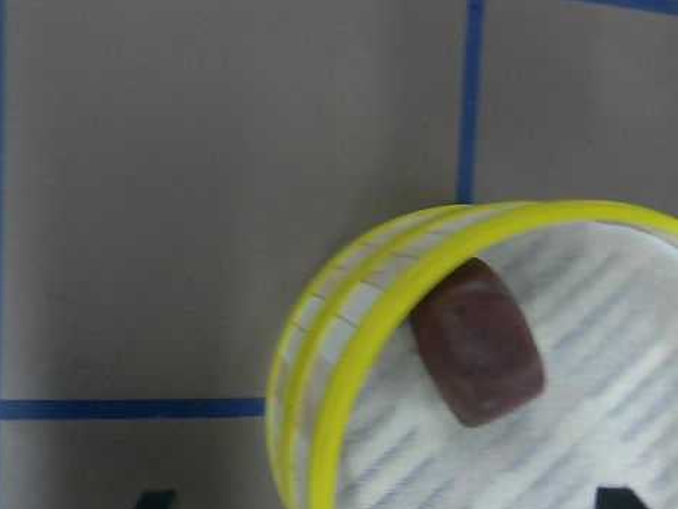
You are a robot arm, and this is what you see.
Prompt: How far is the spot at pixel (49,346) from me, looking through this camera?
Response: around 0.332m

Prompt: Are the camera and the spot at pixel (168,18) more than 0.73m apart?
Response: no

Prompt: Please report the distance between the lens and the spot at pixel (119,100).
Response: around 0.334m

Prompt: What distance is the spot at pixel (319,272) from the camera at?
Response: around 0.358m

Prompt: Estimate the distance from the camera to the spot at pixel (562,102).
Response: around 0.390m

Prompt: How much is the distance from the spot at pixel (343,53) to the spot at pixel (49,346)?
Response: around 0.211m

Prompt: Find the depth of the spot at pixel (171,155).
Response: around 0.341m

